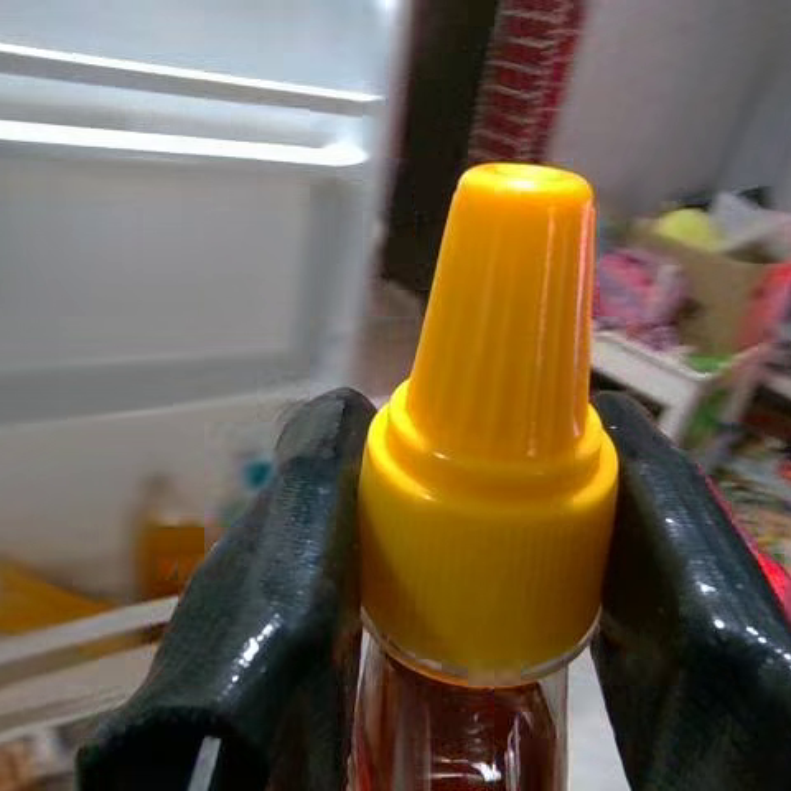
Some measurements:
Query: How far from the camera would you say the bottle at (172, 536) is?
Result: 62 centimeters
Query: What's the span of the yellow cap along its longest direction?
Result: 6 centimeters
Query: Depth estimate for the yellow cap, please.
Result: 7 centimeters
